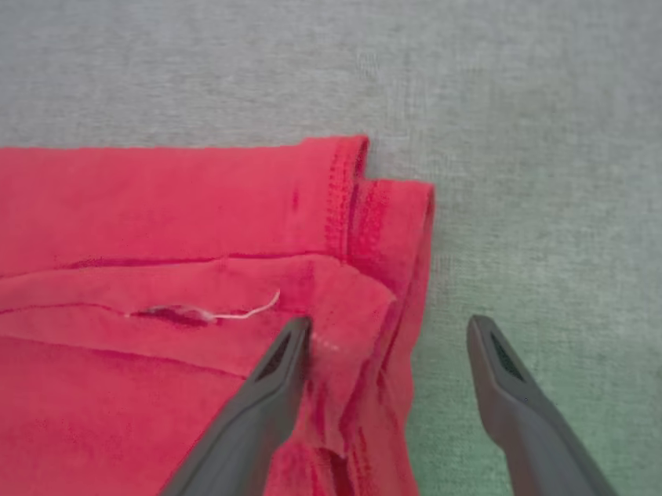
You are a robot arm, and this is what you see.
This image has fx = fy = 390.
[request] What's the range from the camera to the surface at x=569, y=313? A rough figure will do.
[reply] Somewhere near 11 cm.
[request] What's the range from the camera to the surface at x=71, y=486? A rough figure will do.
[reply] Somewhere near 14 cm.
[request] What's the range from the camera to the surface at x=649, y=106? A rough figure will do.
[reply] Somewhere near 12 cm.
